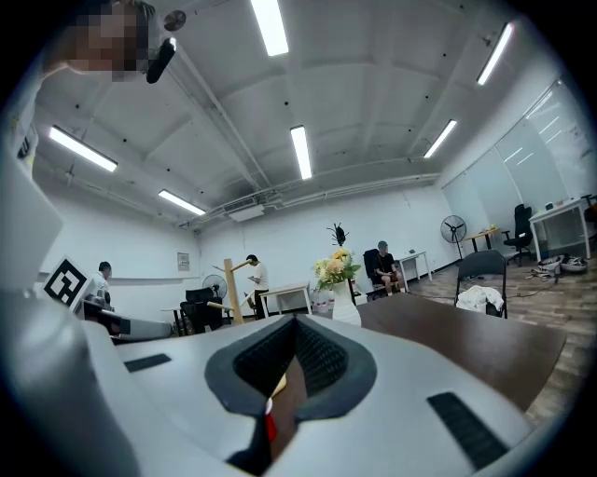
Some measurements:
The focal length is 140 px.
camera range to point (x=273, y=209): 398 cm
camera range to point (x=173, y=210): 294 cm
camera range to point (x=193, y=211): 266 cm
